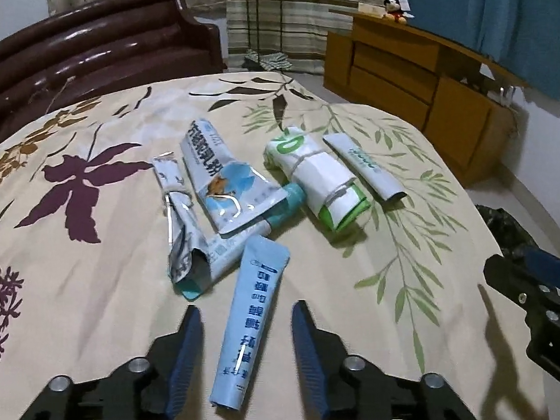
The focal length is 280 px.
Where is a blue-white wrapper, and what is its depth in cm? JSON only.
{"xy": [265, 257], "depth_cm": 13.6}
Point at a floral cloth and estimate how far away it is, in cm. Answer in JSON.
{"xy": [31, 274], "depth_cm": 14.1}
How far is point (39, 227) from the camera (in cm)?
16.7
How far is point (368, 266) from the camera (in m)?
0.142
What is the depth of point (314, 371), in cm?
8.1
